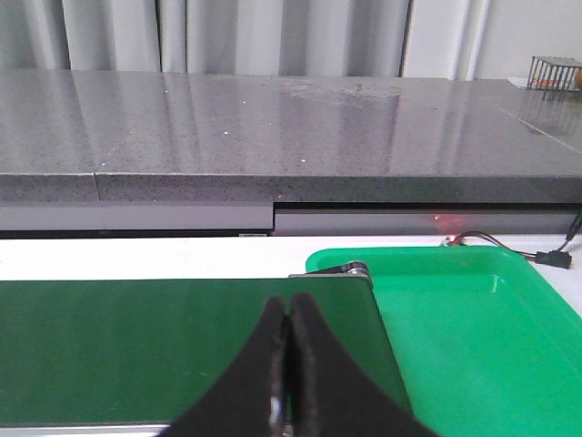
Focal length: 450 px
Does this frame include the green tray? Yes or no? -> yes
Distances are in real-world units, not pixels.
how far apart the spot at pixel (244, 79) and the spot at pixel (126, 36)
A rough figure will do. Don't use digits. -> eleven inches
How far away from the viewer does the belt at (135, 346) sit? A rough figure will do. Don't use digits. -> thirteen inches
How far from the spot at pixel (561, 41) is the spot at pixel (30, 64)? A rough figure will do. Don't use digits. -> fifty-one inches
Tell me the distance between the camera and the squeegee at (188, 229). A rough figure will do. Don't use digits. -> not in the image
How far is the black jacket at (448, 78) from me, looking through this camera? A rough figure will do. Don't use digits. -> not in view
